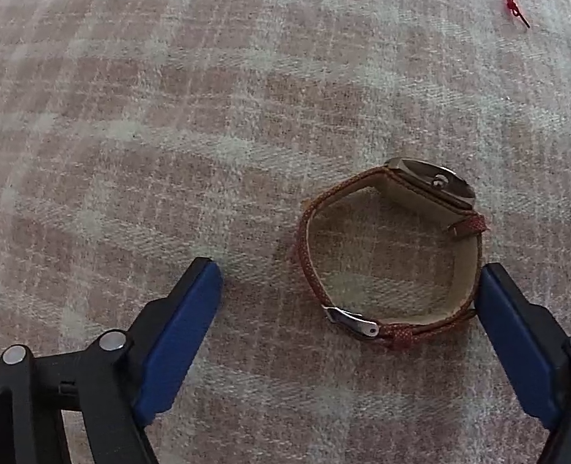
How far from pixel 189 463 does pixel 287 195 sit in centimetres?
10.1

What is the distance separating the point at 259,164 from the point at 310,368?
7.1 cm

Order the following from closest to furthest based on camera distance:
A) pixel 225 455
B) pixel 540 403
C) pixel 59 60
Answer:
1. pixel 540 403
2. pixel 225 455
3. pixel 59 60

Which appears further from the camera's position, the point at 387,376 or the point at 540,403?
the point at 387,376

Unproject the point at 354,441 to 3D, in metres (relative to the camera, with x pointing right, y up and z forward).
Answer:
(0.020, -0.070, 0.110)

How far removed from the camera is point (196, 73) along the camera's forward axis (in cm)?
14.1

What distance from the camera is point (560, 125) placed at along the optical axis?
0.128 meters

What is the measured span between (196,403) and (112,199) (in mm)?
77

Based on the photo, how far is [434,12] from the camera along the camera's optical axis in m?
0.144

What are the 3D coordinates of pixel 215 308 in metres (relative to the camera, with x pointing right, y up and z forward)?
(-0.022, -0.024, 0.116)

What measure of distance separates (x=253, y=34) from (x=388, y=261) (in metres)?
0.107

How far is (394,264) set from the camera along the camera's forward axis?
0.121 metres

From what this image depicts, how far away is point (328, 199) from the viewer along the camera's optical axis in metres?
0.116

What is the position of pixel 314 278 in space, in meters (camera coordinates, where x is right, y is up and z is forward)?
(0.008, -0.014, 0.112)

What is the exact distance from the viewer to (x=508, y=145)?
0.128 meters

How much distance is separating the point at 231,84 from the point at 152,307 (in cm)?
9.1

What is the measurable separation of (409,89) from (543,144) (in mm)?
63

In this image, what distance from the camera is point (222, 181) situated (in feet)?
0.427

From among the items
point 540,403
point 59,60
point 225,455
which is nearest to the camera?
point 540,403

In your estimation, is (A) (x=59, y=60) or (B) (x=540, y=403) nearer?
(B) (x=540, y=403)

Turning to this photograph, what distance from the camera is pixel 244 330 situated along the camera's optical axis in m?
0.119

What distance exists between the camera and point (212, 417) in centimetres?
11.3

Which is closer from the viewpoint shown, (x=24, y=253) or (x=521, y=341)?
(x=521, y=341)
